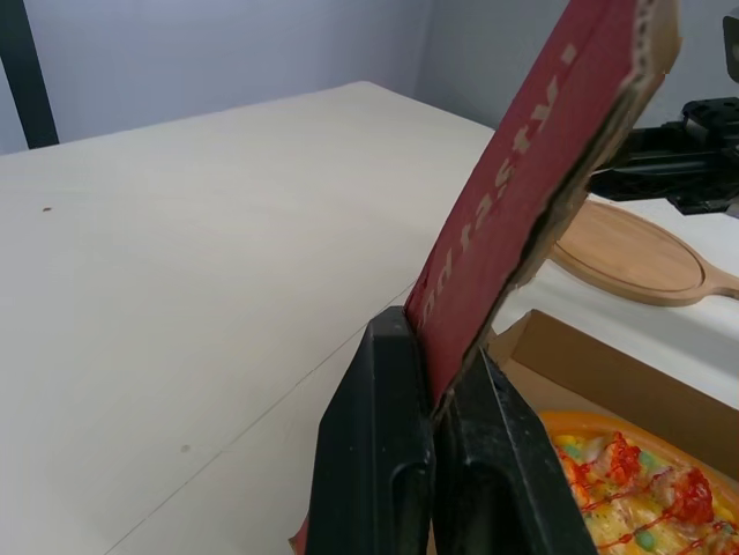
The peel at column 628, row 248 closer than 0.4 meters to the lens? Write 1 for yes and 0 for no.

0

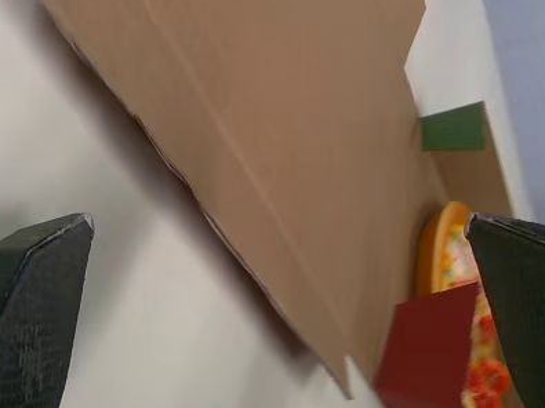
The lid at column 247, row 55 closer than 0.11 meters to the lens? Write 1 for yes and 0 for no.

0

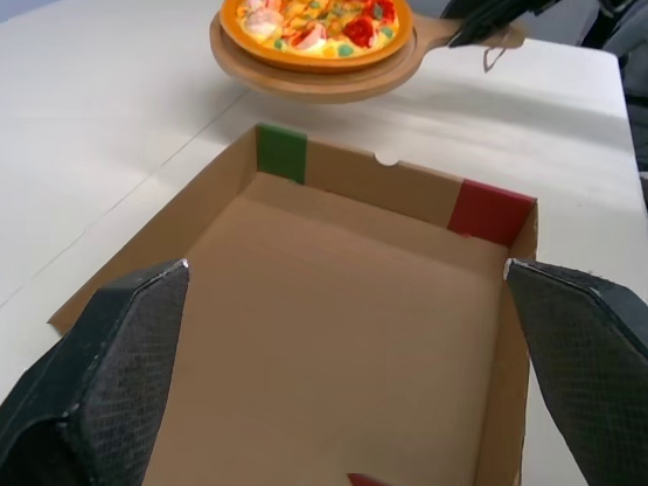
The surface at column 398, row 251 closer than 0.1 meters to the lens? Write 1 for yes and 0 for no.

0

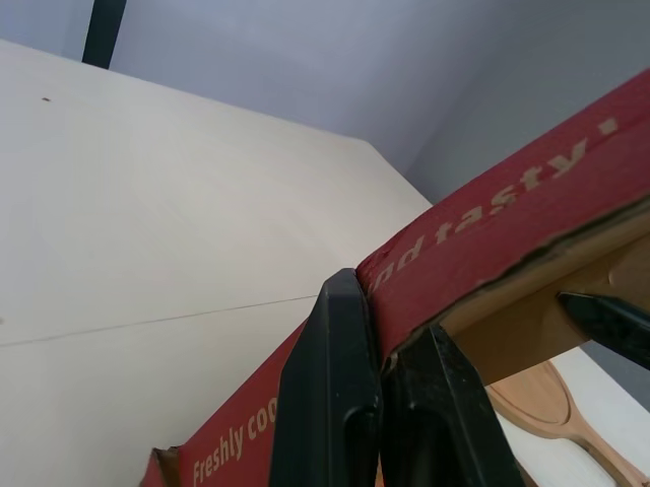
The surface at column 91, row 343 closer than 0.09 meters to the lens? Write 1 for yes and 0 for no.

0

